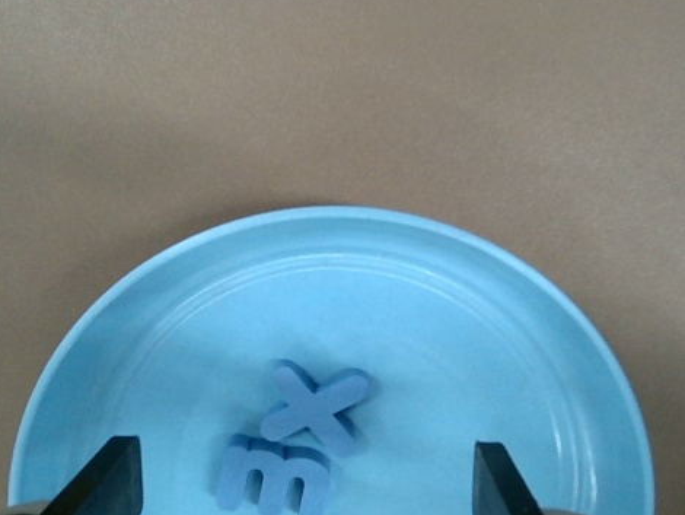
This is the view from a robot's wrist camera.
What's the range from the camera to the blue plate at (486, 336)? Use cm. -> approximately 18.4 cm
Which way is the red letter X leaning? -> The X-shaped piece is blue, not red, and it is lying on the plate.
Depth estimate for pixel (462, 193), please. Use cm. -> approximately 18.4 cm
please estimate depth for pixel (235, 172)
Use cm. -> approximately 18.2 cm
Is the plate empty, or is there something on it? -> The plate isn't empty; it has a couple of letter-shaped pieces on it.
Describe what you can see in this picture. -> A light blue round plate sits on a plain brown surface, partly cut off by the bottom of the view. Two darker blue pieces, one shaped like an X and one like an m, lie on it close together. The dark tips of a gripper show at the bottom on either side.
